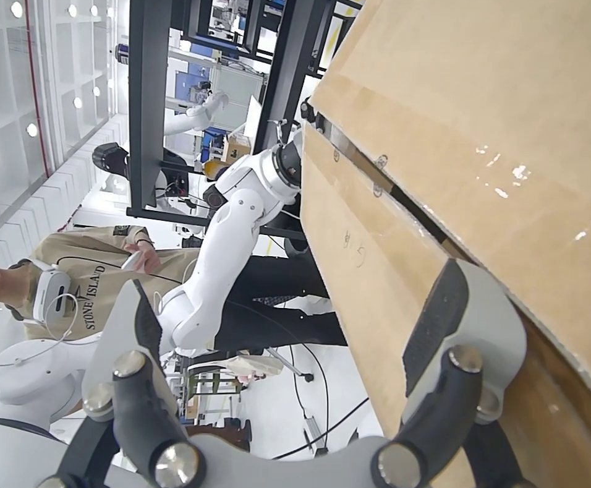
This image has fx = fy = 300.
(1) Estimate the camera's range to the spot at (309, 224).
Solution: Maybe 31.2 cm.
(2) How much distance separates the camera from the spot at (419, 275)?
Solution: Depth: 13.6 cm.
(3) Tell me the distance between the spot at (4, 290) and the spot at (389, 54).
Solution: Around 101.7 cm, point to point.
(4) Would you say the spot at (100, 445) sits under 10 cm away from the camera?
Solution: yes
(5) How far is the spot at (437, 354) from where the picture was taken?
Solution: 7.4 cm, roughly.
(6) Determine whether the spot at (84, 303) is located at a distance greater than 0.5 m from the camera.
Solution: yes
